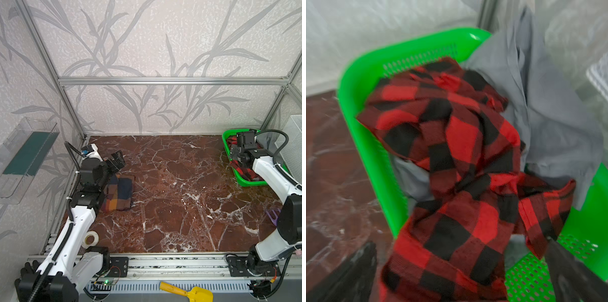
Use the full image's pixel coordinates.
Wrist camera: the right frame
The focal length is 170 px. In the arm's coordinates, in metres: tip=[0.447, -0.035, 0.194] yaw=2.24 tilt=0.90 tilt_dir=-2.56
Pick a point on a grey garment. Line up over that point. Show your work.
Grey garment: pixel (550, 125)
Spot straight below the gripper: (449, 243)
Gap right in the image: about 0.149 m
Gap up in the image: about 0.143 m
Image right, in the arm's axes = (cos(yaw), sin(yaw)) = (cos(2.24), sin(2.24)) = (-0.620, 0.784)
Image up, in the arm's axes = (-sin(yaw), cos(yaw)) = (-0.784, -0.620)
Move = gap right * image right + gap up * image up = 0.149 * (-0.620, 0.784) + 0.143 * (-0.784, -0.620) = (-0.204, 0.028) m
Target = tip + move = (0.447, -0.035) + (-0.204, 0.028) = (0.243, -0.007) m
Distance to move = sqrt((-0.204)^2 + 0.028^2) = 0.206 m
Lined up already (within 0.02 m)? 0.206 >= 0.02, so no
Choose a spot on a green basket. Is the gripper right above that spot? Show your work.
Green basket: pixel (349, 91)
Spot straight below the gripper: (449, 243)
Gap right in the image: about -0.134 m
Gap up in the image: about 0.168 m
Image right, in the arm's axes = (cos(yaw), sin(yaw)) = (cos(2.24), sin(2.24)) = (-0.620, 0.784)
Image up, in the arm's axes = (-sin(yaw), cos(yaw)) = (-0.784, -0.620)
Move = gap right * image right + gap up * image up = -0.134 * (-0.620, 0.784) + 0.168 * (-0.784, -0.620) = (-0.049, -0.209) m
Target = tip + move = (0.447, -0.035) + (-0.049, -0.209) = (0.398, -0.244) m
Distance to move = sqrt((-0.049)^2 + (-0.209)^2) = 0.215 m
Lined up (within 0.02 m)? 0.215 >= 0.02, so no
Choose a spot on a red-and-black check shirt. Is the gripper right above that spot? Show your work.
Red-and-black check shirt: pixel (459, 146)
Spot straight below the gripper: (449, 243)
Gap right in the image: about 0.010 m
Gap up in the image: about 0.093 m
Image right, in the arm's axes = (cos(yaw), sin(yaw)) = (cos(2.24), sin(2.24)) = (-0.620, 0.784)
Image up, in the arm's axes = (-sin(yaw), cos(yaw)) = (-0.784, -0.620)
Move = gap right * image right + gap up * image up = 0.010 * (-0.620, 0.784) + 0.093 * (-0.784, -0.620) = (-0.079, -0.050) m
Target = tip + move = (0.447, -0.035) + (-0.079, -0.050) = (0.368, -0.085) m
Distance to move = sqrt((-0.079)^2 + (-0.050)^2) = 0.093 m
Lined up (within 0.02 m)? 0.093 >= 0.02, so no
